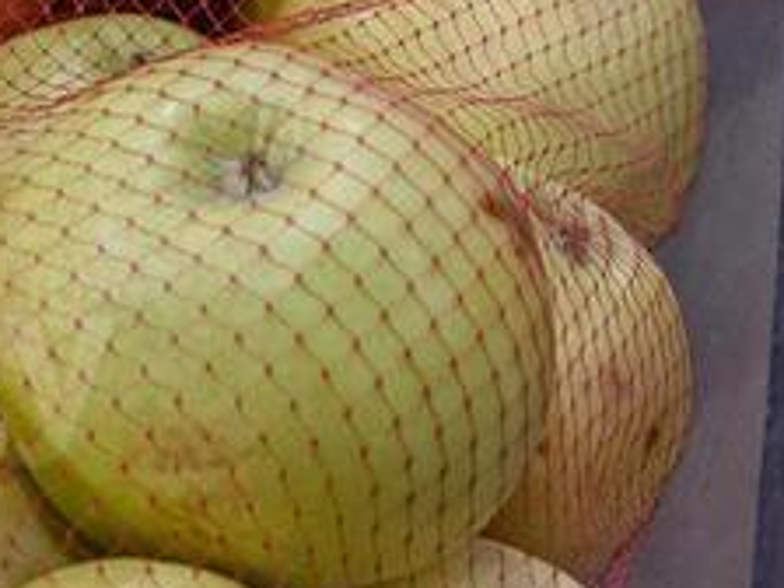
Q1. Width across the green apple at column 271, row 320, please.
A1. 75 mm.

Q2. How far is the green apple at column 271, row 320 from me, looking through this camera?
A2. 650 mm.

